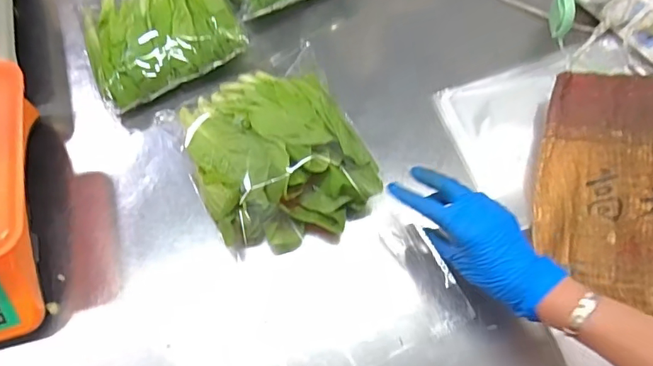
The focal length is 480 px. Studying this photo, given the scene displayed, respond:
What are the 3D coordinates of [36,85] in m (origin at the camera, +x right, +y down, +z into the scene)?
(-0.422, -0.143, 0.666)

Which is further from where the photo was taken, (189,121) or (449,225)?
(189,121)

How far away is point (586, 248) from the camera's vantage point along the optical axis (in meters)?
0.534

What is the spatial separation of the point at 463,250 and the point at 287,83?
0.269 m

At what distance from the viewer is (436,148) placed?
1.982 ft

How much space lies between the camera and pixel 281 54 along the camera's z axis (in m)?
0.726

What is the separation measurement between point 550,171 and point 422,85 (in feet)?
0.938

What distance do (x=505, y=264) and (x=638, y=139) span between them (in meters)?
0.250

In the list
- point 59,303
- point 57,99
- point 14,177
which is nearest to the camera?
point 14,177

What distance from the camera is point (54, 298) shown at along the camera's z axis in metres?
0.509

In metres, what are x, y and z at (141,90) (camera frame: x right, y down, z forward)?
(-0.235, -0.117, 0.594)

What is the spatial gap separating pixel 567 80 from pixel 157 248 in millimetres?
528

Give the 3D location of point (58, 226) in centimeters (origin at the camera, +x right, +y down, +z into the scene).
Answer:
(-32.6, 5.2, 55.3)

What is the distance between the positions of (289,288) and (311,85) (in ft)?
0.776

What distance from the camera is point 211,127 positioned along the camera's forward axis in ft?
1.773

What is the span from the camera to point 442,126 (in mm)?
617

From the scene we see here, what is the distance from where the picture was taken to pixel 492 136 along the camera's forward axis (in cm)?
61.0

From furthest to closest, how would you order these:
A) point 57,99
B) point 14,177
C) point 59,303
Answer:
point 57,99 > point 59,303 > point 14,177

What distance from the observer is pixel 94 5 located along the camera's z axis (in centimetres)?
66.6

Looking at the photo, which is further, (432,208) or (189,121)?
(189,121)

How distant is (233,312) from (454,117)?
14.18 inches

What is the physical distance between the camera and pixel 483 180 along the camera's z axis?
0.586 m

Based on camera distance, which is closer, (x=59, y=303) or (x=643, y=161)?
(x=59, y=303)
